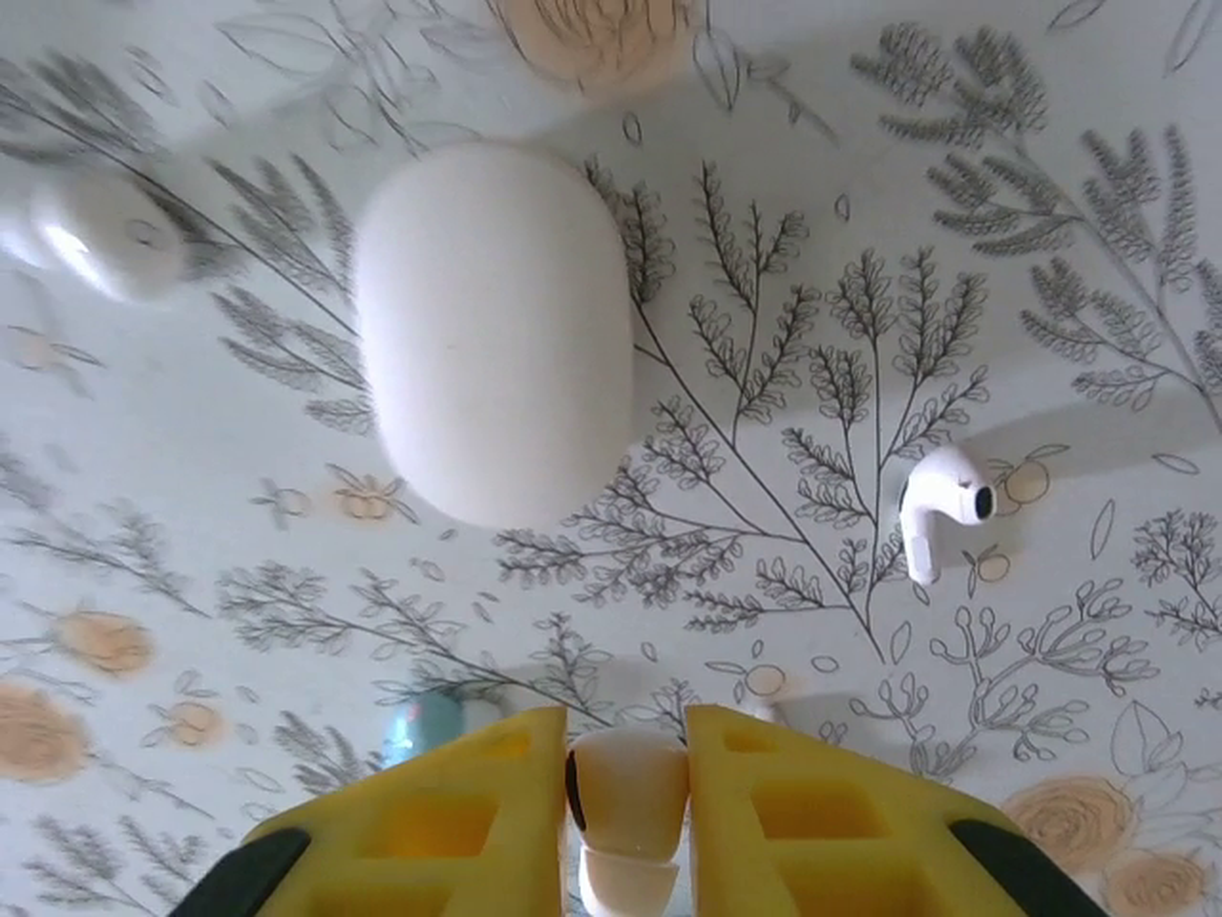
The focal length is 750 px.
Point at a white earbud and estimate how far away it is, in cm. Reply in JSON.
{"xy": [90, 224], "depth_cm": 11.1}
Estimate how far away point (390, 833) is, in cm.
6.7
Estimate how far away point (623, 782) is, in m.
0.085
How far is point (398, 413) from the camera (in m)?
0.112
